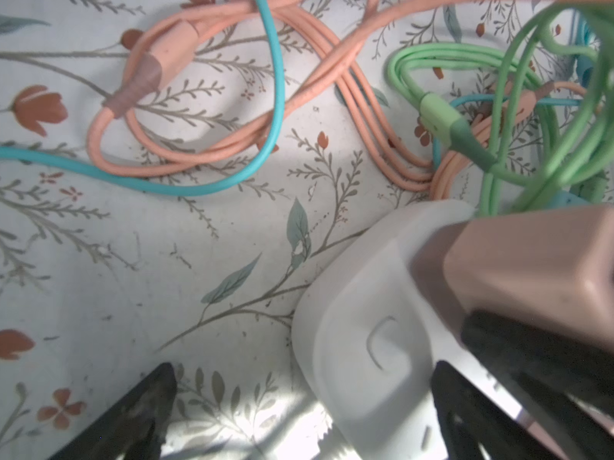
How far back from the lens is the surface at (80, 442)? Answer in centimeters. 6.1
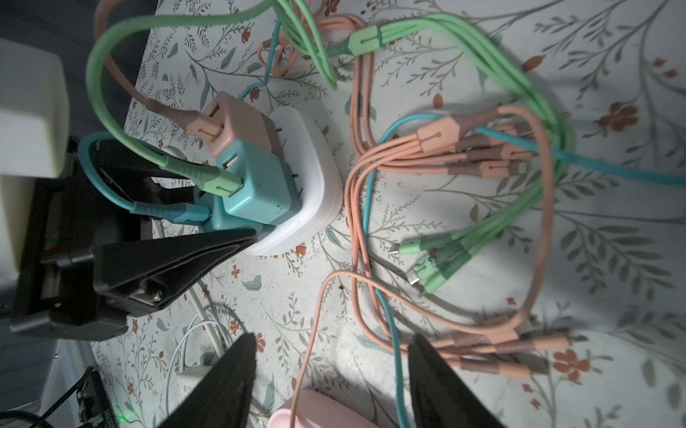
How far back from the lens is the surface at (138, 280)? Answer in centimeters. 12.3
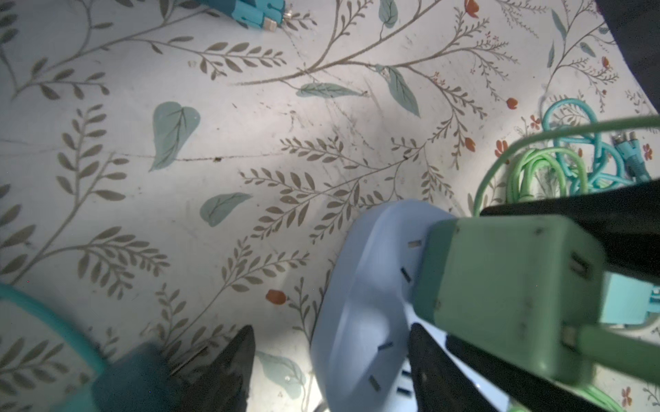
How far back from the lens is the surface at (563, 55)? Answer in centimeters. 20.5
